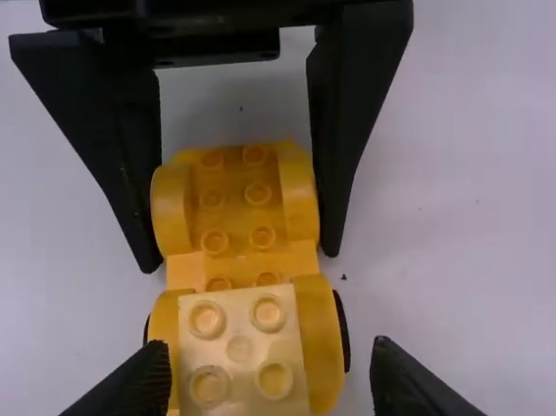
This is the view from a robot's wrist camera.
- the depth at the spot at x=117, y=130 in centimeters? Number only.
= 10.9
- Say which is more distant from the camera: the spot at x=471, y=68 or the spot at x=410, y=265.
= spot at x=471, y=68
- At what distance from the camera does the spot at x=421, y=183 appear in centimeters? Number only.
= 16.2
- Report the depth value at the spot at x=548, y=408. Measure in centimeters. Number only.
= 12.6
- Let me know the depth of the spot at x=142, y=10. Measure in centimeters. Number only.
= 9.4
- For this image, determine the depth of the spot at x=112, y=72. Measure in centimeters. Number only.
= 10.9
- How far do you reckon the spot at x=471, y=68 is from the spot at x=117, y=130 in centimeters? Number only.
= 16.5
